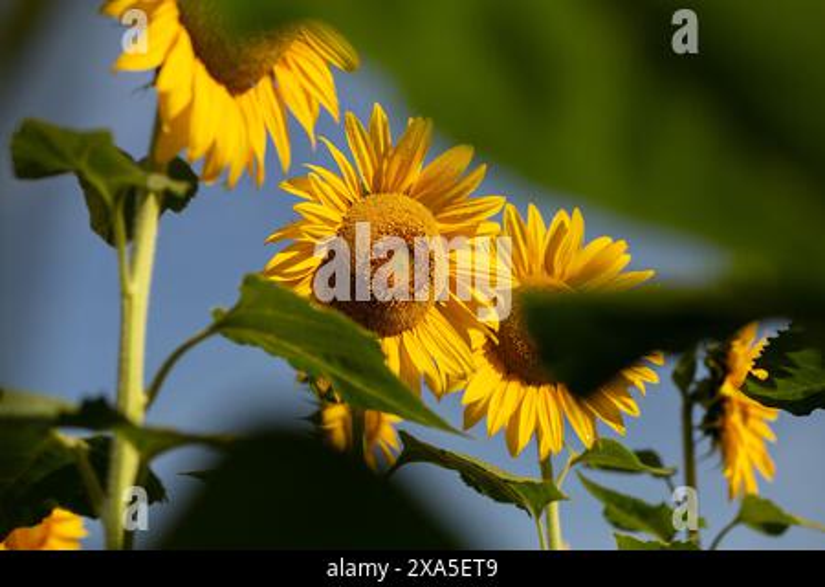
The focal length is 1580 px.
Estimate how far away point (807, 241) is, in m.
0.369
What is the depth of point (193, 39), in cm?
76.7
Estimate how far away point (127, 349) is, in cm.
67.2
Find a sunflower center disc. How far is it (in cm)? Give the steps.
Pixel: (365, 268)
Opposite edges: (389, 195), (389, 334)
Size in pixels = 334 − 195 = 139 px
Actual size ≈ 9.5 cm
Distance = focal length × actual size ÷ size in pixels = 1580 × 9.5 ÷ 139 = 108.0 cm
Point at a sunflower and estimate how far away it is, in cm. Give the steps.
Pixel: (404, 219)
Opposite edges: (352, 116), (440, 391)
Size in pixels = √((440 − 352)² + (391 − 116)²) = 289 px
Actual size ≈ 19.5 cm
Distance = focal length × actual size ÷ size in pixels = 1580 × 19.5 ÷ 289 = 106.6 cm
